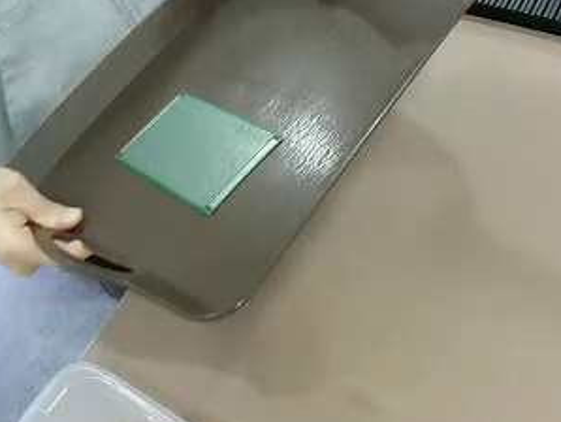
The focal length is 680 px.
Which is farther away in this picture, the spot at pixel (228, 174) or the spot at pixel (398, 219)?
The spot at pixel (398, 219)
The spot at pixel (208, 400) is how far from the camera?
613 mm
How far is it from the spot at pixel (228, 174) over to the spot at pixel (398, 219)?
211 mm
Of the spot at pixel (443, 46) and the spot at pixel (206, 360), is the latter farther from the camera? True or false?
False
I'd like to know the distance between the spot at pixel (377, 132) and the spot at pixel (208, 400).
341 mm
